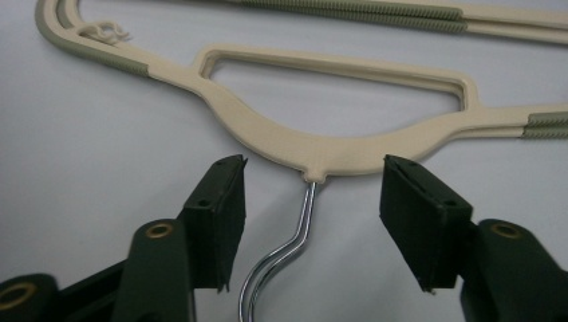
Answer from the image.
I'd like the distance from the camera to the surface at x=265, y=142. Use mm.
148 millimeters
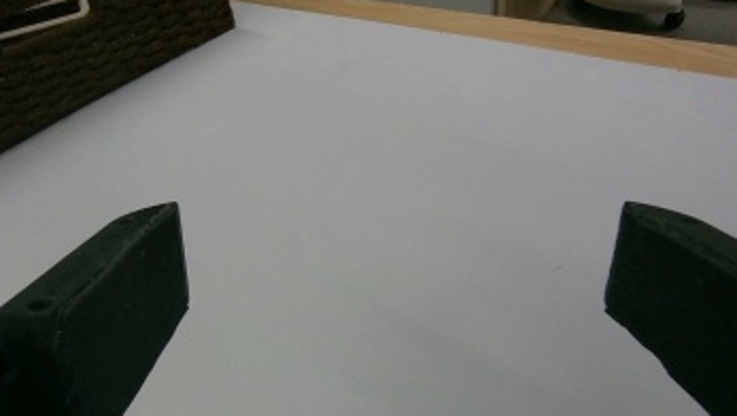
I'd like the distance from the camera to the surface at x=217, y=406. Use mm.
202 millimeters
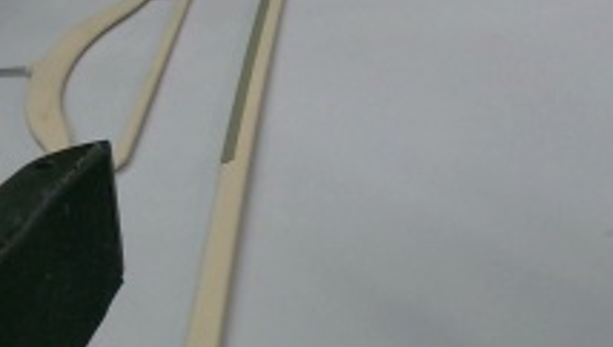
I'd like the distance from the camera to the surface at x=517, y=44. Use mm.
308 millimeters
